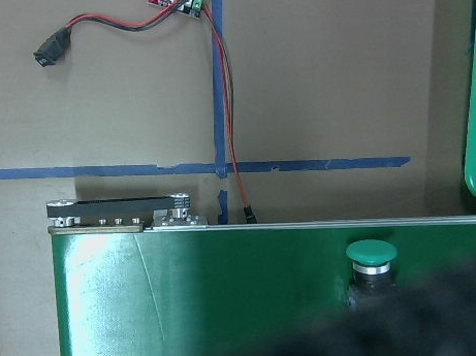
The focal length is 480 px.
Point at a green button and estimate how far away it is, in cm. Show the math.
Pixel: (368, 252)
Edges: (346, 252), (397, 252)
Apparent size = 397 - 346 = 51 px
True size ≈ 4.0 cm
Depth = focal length × true size / apparent size = 480 × 4.0 / 51 = 37.6 cm
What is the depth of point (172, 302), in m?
0.416
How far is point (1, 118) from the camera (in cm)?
46.2
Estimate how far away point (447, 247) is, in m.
0.405
